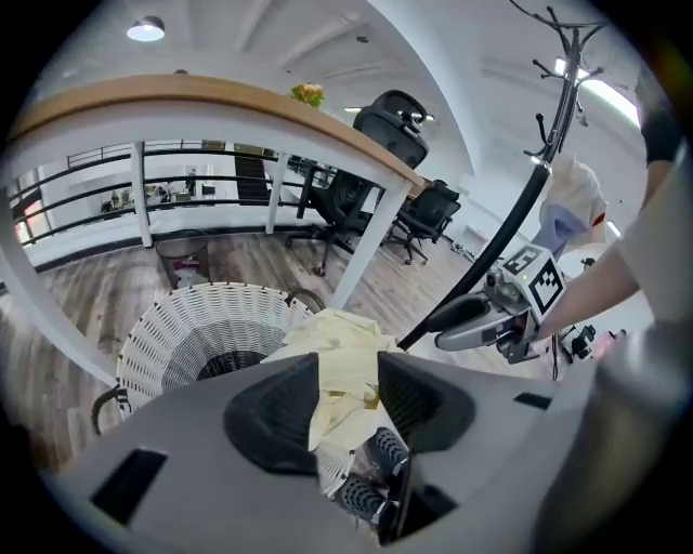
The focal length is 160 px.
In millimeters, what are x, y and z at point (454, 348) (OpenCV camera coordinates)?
(142, 96, 180)

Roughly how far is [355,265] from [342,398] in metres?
0.484

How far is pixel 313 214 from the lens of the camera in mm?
1654

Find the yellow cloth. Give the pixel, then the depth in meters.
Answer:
(341, 357), 0.232 meters

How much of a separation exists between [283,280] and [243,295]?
2.012ft

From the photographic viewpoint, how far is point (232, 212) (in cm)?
115.8

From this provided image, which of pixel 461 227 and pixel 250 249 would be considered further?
pixel 461 227

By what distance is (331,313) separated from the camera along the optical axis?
29.1 cm

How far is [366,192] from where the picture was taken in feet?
2.813

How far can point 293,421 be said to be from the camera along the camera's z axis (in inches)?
2.69

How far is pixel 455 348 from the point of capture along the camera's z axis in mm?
179

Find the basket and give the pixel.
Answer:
(183, 325)

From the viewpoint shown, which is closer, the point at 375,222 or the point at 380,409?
the point at 380,409

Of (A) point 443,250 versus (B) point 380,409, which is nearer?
(B) point 380,409

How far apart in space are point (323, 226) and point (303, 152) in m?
1.327

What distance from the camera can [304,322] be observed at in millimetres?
306

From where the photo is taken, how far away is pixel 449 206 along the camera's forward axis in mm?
1875

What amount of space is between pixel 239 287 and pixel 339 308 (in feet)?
1.717

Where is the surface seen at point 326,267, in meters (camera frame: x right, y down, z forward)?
(-0.141, -0.061, 1.196)
